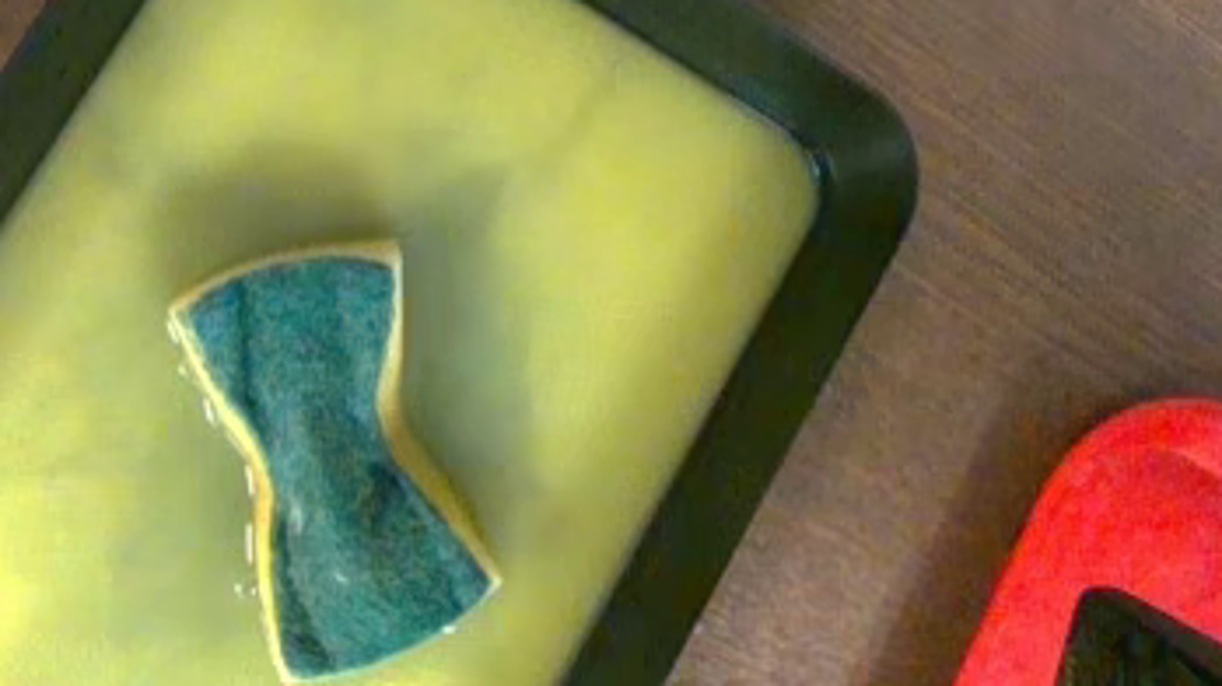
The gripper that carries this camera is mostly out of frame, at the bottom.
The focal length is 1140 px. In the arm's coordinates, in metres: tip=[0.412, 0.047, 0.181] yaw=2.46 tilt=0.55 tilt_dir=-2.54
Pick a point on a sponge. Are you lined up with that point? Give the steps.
Sponge: pixel (376, 568)
Where the gripper would land: (377, 462)
Gap right in the picture ≈ 0.000 m
Gap up in the picture ≈ -0.023 m
Picture right, in the arm's axes = (cos(yaw), sin(yaw)) = (cos(2.46), sin(2.46)) = (-0.777, 0.630)
Picture up, in the arm's axes = (-sin(yaw), cos(yaw)) = (-0.630, -0.777)
Move = gap right * picture right + gap up * picture up = 0.000 * (-0.777, 0.630) + (-0.023) * (-0.630, -0.777) = (0.014, 0.018) m
Target = tip + move = (0.412, 0.047) + (0.014, 0.018) = (0.426, 0.065) m
Length of the move = sqrt(0.014^2 + 0.018^2) = 0.023 m
Lined up (within 0.02 m)? 0.023 >= 0.02, so no
